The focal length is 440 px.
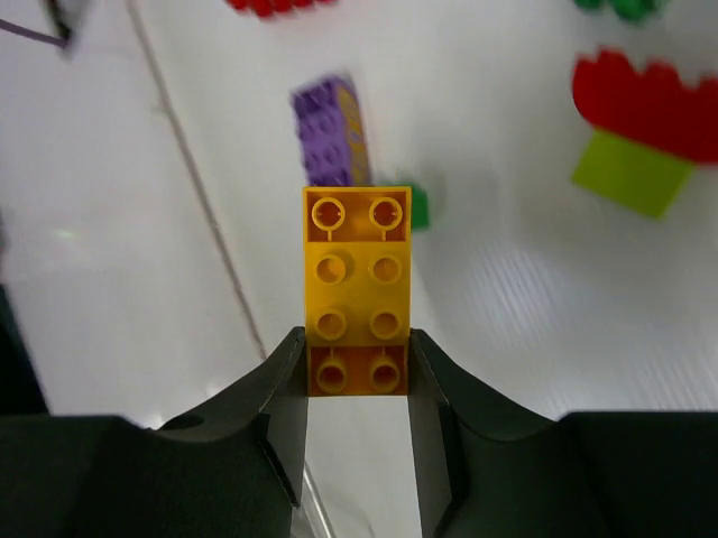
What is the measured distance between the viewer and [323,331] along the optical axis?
0.13 m

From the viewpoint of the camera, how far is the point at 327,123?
228mm

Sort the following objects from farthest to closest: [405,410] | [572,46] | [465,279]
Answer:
[405,410]
[465,279]
[572,46]

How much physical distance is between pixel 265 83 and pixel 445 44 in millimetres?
125

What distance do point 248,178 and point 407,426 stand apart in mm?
193

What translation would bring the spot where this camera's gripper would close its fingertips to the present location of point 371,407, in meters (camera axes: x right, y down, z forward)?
(0.006, 0.061, 0.126)

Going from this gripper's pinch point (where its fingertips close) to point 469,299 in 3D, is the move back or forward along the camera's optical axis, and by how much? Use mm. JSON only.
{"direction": "forward", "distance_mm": 70}

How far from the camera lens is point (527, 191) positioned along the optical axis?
191 mm

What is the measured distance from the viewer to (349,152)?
226 mm

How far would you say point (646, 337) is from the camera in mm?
174

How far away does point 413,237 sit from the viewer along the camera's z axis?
0.23 meters

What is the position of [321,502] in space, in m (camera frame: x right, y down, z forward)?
(-0.034, 0.170, 0.326)

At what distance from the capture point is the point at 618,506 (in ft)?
0.11

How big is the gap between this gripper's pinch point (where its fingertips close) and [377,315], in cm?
2.4

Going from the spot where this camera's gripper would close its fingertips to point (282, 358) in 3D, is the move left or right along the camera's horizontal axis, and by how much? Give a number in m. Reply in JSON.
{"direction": "left", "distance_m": 0.019}

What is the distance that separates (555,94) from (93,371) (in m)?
0.60

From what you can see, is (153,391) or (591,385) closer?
(591,385)

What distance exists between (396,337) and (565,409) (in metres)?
0.12

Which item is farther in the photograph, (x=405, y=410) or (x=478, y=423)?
(x=405, y=410)

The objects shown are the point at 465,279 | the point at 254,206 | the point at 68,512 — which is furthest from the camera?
the point at 254,206

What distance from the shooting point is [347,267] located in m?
0.13

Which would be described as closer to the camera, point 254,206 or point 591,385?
point 591,385

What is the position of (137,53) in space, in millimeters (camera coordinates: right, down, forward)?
(-185, -178, 351)

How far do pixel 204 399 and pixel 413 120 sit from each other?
12.09 inches

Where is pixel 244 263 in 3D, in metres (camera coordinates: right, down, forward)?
(-0.090, -0.008, 0.324)

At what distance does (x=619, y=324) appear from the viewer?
180 mm

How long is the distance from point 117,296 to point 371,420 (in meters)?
0.34
